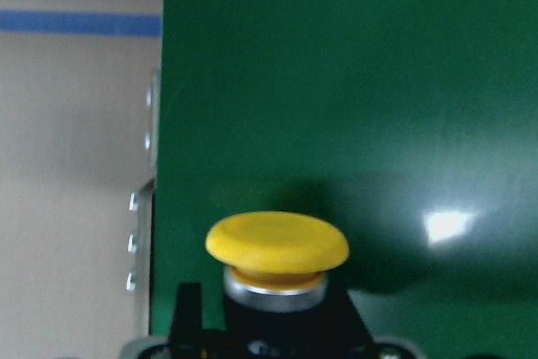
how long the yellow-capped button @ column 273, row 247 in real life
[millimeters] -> ~42 mm
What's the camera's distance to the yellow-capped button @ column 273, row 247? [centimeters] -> ~13.6 cm
